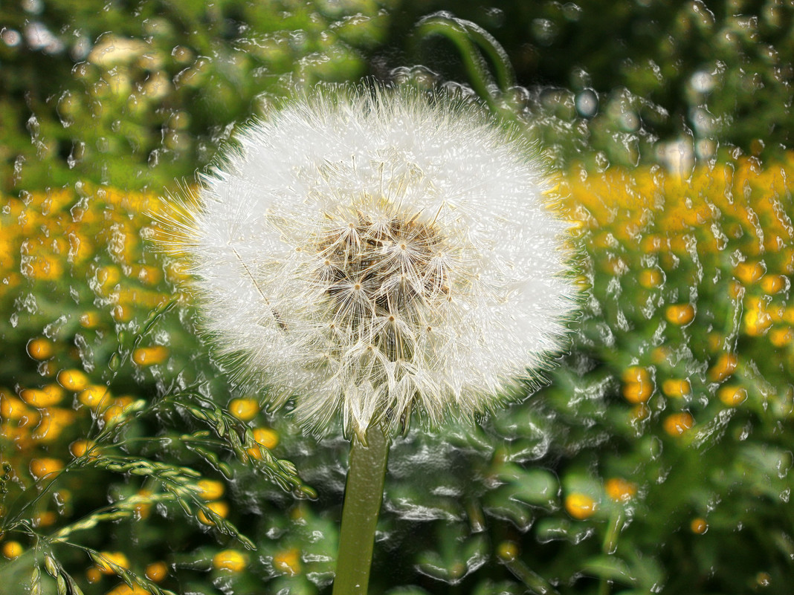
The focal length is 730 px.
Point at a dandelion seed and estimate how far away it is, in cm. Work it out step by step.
Location: (378, 258)
Edges: (169, 220), (572, 296)
Size in pixels = sqrt((572 - 169)**2 + (296 - 220)**2) = 410 px
Real size ~ 4.9 cm
Distance from the camera = focal length * real size / size in pixels = 730 * 4.9 / 410 = 8.7 cm
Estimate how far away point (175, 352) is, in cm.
10.8
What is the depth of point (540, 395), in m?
0.10
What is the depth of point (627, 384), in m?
0.11
